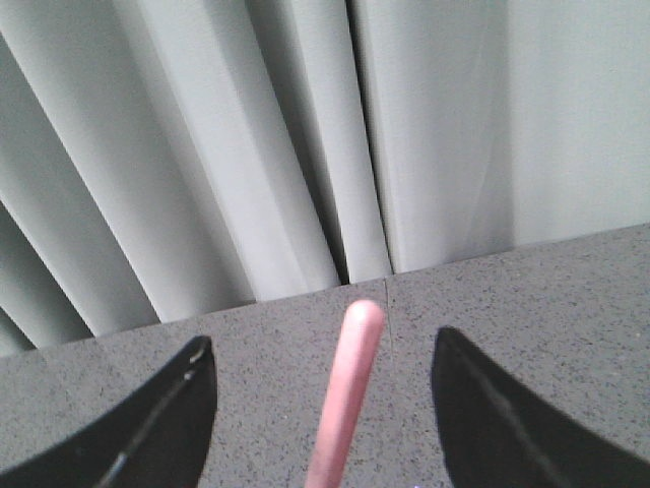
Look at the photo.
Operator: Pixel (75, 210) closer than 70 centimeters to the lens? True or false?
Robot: True
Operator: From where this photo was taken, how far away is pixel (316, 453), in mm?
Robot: 133 millimeters
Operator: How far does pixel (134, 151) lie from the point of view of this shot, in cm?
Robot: 43.3 centimeters
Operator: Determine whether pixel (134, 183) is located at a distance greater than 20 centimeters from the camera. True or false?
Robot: True
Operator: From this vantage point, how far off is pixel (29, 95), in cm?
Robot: 41.8 centimeters
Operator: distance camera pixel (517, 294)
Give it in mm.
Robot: 403 millimeters
